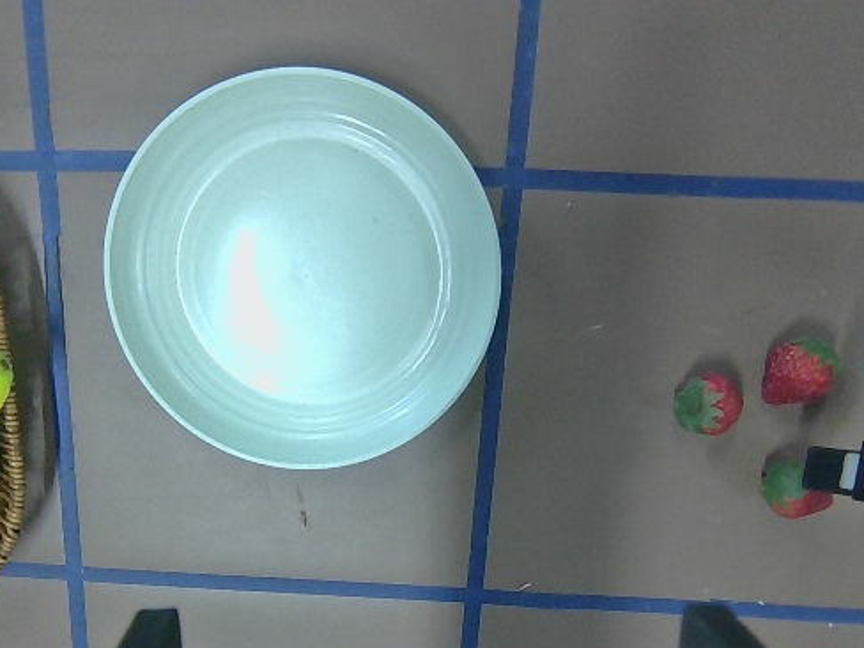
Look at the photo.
Scanning the photo from its right edge to its left, does the centre come before or after the strawberry near x=802, y=367?
Answer:
after
Seen from the wrist camera, should the robot steer its gripper right or left to approach the strawberry near x=802, y=367?
Answer:
right
